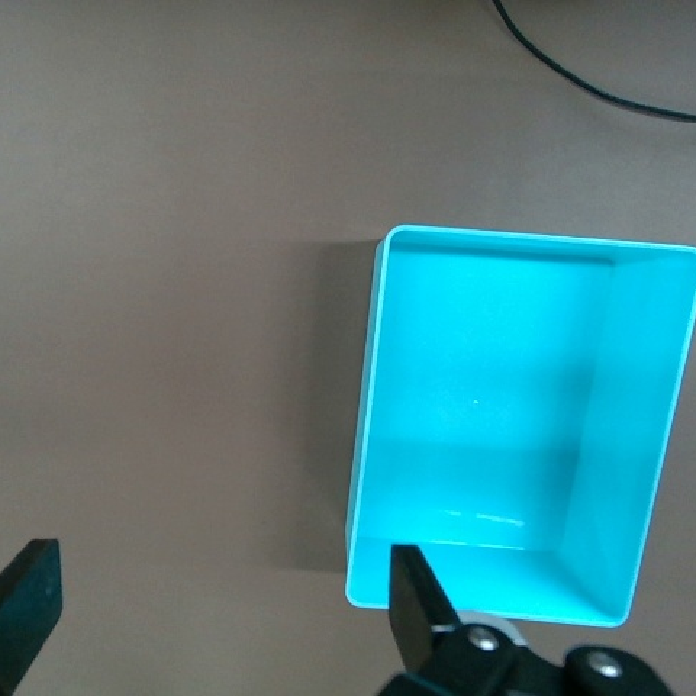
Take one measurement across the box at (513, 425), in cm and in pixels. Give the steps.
Real size: about 25.1 cm
Opposite edges: (359, 409), (668, 442)
Size in pixels = sqrt((668 - 359)^2 + (442 - 409)^2) = 311 px
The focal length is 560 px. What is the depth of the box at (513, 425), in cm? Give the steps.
Depth = focal length * real size / size in pixels = 560 * 25.1 / 311 = 45.2 cm
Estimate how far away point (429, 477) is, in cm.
55.9
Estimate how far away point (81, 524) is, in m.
0.580
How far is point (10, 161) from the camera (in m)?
0.517
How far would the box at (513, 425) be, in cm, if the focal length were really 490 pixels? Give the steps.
Depth = focal length * real size / size in pixels = 490 * 25.1 / 311 = 39.5 cm
